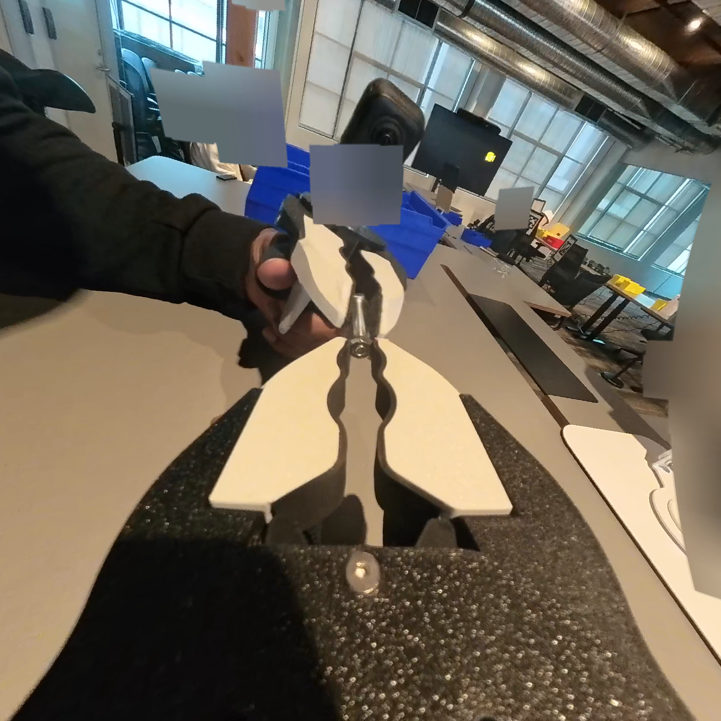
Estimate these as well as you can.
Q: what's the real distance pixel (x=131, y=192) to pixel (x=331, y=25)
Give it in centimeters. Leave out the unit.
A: 715.5
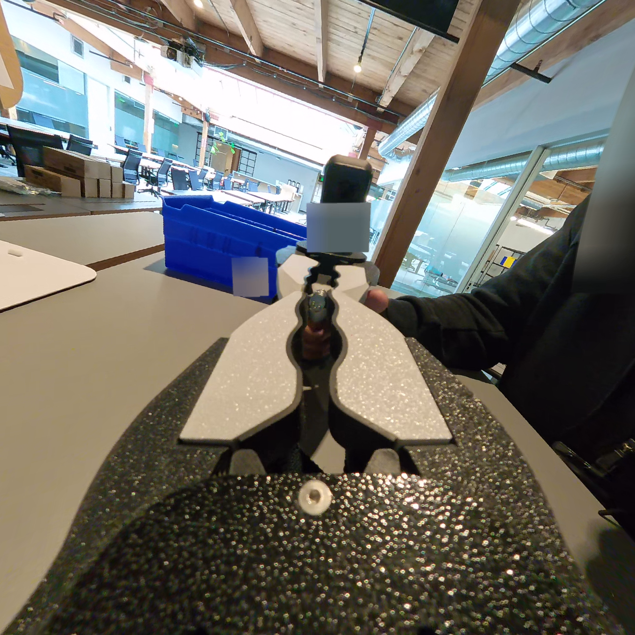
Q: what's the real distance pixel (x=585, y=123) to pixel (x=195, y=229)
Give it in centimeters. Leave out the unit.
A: 321.4
